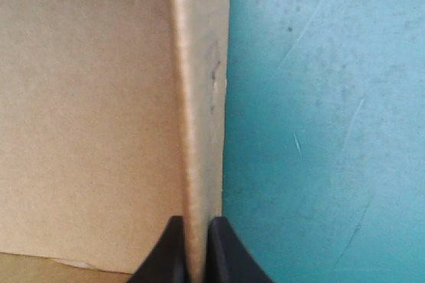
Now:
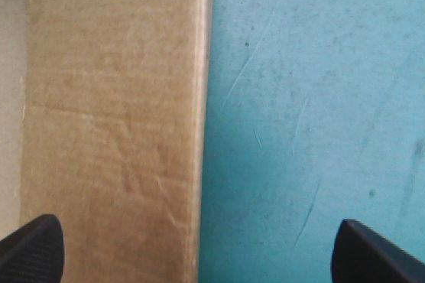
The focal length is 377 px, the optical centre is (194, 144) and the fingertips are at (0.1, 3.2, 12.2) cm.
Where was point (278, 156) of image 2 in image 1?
[321, 166]
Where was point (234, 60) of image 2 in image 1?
[273, 49]
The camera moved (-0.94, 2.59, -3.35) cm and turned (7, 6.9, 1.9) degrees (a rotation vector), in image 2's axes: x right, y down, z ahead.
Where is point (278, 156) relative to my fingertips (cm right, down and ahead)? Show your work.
Match in image 1: (321, 166)
Lens distortion: small
Without the rotation = (321, 166) rotated by (-7, -6.9, -1.9) degrees = (275, 208)
Shift in y = 208 - 156 = 52 px
Pixels from centre = 208 - 144 = 64 px
Depth = (focal length * move down - pixels from centre * move ahead) / shift = (377 * 2.59 - 64 * (-3.35)) / 52 = (976.43 - (-214.4)) / 52 = 1190.83 / 52 = 22.9 cm
Right of the camera = (x - centre x) * depth / focal length = (278 - 194) * 22.9 / 377 = 5.1 cm
Down from the camera = (y - centre y) * depth / focal length = (156 - 144) * 22.9 / 377 = 0.7 cm
Offset = (right, down, depth) - fingertips = (5.1, 0.7, 22.9) - (0.1, 3.2, 12.2) = (5.0, -2.5, 10.7) cm
Would the fingertips close on that exact spot? no
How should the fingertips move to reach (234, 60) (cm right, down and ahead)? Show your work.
Match in image 1: (273, 49)
Lens distortion: small
Without the rotation = (273, 49) rotated by (-7, -6.9, -1.9) degrees = (223, 96)
Shift in y = 96 - 60 = 36 px
Pixels from centre = 96 - 144 = -48 px
Depth = (focal length * move down - pixels from centre * move ahead) / shift = (377 * 2.59 - (-48) * (-3.35)) / 36 = (976.43 - 160.8) / 36 = 815.63 / 36 = 22.7 cm
Right of the camera = (x - centre x) * depth / focal length = (234 - 194) * 22.7 / 377 = 2.4 cm
Down from the camera = (y - centre y) * depth / focal length = (60 - 144) * 22.7 / 377 = -5.1 cm
Offset = (right, down, depth) - fingertips = (2.4, -5.1, 22.7) - (0.1, 3.2, 12.2) = (2.3, -8.3, 10.5) cm
Would the fingertips close on that exact spot? no
